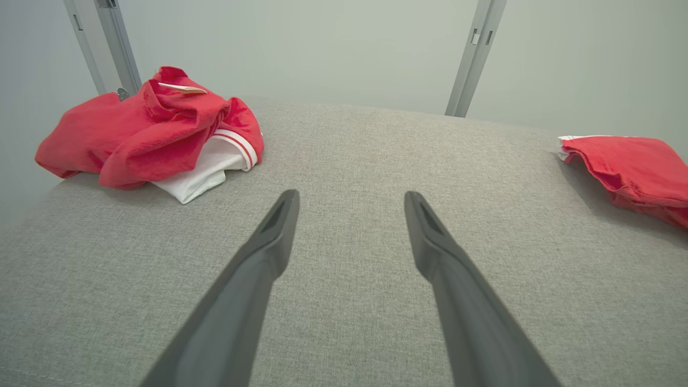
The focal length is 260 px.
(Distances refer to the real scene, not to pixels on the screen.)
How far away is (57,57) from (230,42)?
39.8 centimetres

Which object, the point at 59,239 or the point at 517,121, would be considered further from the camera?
the point at 517,121

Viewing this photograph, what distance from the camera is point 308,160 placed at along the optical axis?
313 mm

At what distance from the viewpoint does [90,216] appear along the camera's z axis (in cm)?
23.1

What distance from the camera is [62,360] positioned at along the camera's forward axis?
0.502 feet

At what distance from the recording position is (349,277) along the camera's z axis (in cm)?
20.7

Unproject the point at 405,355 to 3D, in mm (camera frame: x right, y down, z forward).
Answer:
(42, 115, 175)

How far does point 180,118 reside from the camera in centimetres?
23.8

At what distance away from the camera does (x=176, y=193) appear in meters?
0.245

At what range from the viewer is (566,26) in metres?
0.659

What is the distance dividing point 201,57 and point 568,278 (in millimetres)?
925

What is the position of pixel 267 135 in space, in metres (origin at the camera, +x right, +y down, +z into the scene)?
(-0.103, -0.068, 0.360)

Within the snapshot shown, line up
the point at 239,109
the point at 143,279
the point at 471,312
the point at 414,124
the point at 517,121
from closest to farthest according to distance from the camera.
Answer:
1. the point at 471,312
2. the point at 143,279
3. the point at 239,109
4. the point at 414,124
5. the point at 517,121

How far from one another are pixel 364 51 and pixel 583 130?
2.414 feet

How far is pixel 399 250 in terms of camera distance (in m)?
0.227

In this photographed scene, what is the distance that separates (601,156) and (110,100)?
0.589 meters

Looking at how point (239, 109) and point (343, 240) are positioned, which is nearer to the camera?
point (343, 240)
